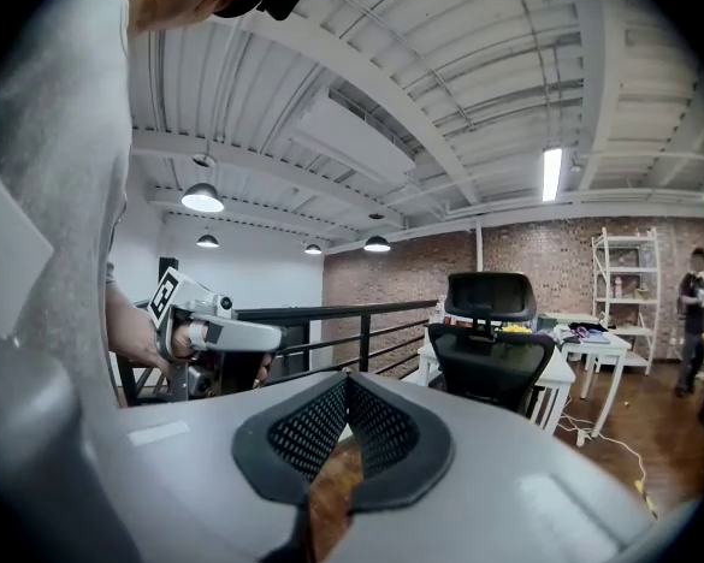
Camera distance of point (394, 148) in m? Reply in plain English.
It's about 1.8 meters away.
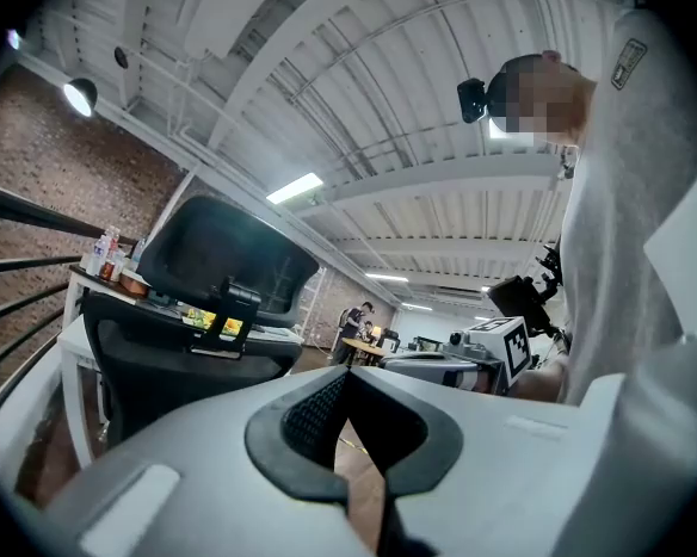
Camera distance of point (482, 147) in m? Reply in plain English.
It's about 1.3 meters away.
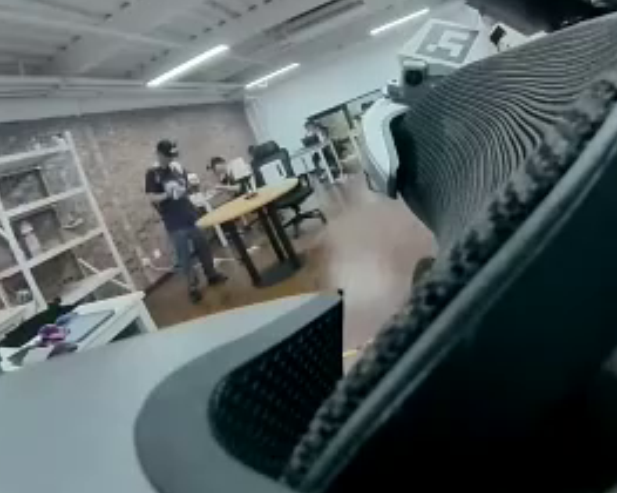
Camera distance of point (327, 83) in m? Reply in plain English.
It's about 4.3 meters away.
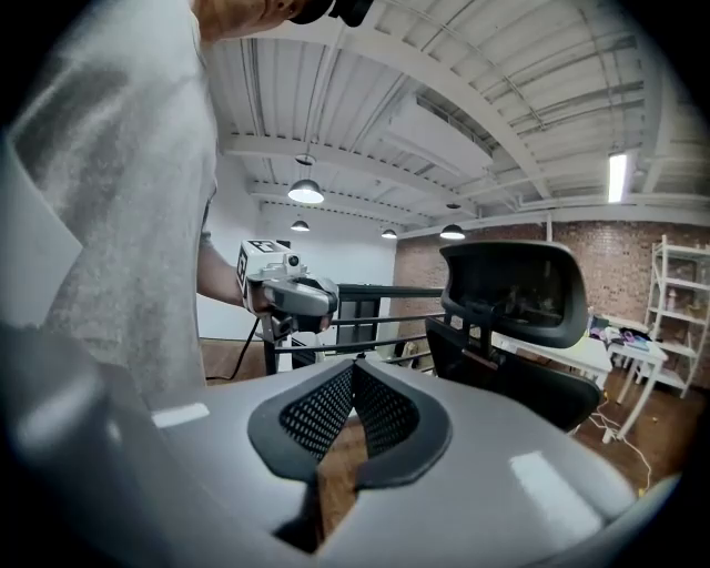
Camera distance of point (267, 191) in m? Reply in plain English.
It's about 3.6 meters away.
